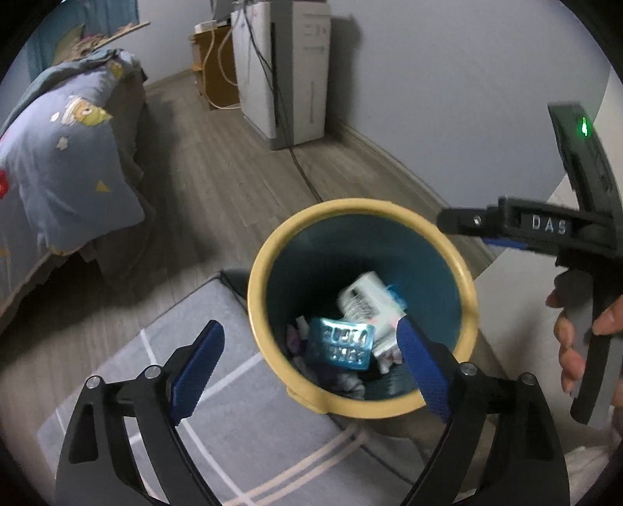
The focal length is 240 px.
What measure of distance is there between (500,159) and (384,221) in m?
0.375

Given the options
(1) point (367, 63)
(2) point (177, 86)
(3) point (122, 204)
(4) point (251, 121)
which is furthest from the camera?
(2) point (177, 86)

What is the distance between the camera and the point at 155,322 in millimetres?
238

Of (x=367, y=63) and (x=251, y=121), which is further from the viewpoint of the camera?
(x=251, y=121)

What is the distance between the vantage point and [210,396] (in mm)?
201

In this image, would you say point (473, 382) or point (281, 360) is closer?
point (473, 382)

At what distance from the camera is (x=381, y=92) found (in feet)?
1.931

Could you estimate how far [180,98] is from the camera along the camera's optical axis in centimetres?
131.9

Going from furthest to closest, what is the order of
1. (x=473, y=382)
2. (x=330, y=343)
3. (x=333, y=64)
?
1. (x=333, y=64)
2. (x=330, y=343)
3. (x=473, y=382)

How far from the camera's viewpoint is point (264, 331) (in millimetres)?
210

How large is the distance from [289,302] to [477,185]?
0.523 m

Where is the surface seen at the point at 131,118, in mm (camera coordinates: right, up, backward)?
(-844, 649, -733)

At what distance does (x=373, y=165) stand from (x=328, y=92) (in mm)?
371

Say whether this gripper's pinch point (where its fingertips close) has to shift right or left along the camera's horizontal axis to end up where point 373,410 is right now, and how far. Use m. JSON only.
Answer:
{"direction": "right", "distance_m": 0.053}

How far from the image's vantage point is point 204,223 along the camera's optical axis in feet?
2.043

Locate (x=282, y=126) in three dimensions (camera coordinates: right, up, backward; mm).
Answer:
(-103, 462, -756)

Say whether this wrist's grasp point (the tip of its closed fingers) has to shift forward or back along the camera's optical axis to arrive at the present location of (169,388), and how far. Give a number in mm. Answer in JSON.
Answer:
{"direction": "back", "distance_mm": 72}

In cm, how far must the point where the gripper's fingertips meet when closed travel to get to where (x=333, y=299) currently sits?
33.1

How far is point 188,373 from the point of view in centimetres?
6.9

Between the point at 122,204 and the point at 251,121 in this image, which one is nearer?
the point at 122,204

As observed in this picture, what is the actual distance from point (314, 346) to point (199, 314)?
0.186 m

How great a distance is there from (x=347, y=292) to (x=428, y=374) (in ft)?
1.025

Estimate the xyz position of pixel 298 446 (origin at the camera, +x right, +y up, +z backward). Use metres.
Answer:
(-0.013, -0.181, -0.178)

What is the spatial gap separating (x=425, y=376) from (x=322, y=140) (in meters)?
0.943

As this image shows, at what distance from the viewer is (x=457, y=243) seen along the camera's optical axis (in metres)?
0.597

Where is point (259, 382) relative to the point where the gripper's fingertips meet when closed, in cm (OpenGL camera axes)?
(-5.2, -8.9, -8.1)

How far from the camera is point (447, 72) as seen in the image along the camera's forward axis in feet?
1.214
